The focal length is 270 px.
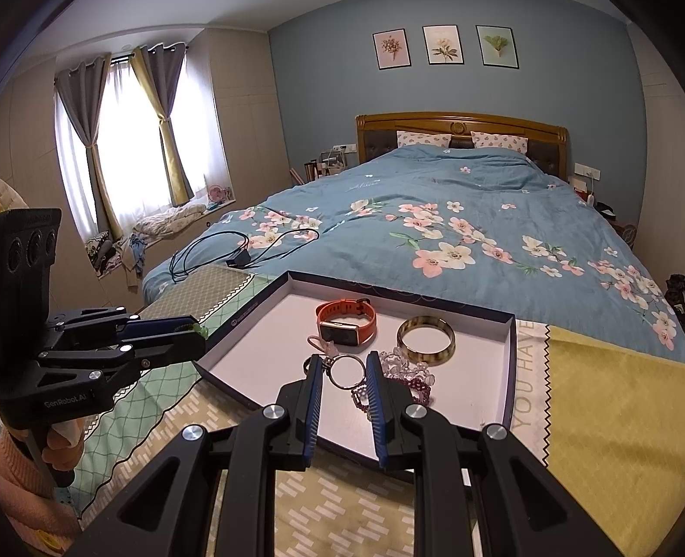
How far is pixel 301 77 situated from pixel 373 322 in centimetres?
290.8

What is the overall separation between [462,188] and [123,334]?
4.076ft

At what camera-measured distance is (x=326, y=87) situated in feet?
7.013

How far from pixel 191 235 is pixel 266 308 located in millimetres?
2070

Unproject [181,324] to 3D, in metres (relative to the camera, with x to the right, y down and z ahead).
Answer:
(-0.108, 0.029, 0.154)

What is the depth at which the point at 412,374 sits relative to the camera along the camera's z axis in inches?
8.48

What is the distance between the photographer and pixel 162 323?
0.147 meters

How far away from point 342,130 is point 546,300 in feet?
8.103

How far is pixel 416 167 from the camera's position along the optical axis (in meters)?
1.466

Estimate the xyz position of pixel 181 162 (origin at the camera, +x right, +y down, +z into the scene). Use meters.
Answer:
(-1.508, -1.119, 2.006)

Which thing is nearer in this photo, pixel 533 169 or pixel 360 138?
pixel 533 169

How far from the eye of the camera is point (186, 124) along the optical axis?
6.395 ft

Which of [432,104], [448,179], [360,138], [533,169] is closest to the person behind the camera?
[448,179]

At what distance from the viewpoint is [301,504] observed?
14.0 centimetres

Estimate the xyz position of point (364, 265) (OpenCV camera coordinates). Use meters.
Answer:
(0.044, -0.028, 0.544)

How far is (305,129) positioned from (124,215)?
6.517ft

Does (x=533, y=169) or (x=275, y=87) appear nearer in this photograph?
(x=533, y=169)

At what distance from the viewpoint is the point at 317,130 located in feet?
8.044

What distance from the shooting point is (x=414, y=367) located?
0.781 ft

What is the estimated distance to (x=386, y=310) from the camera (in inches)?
12.32

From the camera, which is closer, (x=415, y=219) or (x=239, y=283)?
(x=239, y=283)

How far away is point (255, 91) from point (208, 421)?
9.695ft

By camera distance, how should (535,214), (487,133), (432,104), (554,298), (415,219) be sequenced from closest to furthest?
(554,298)
(415,219)
(535,214)
(487,133)
(432,104)
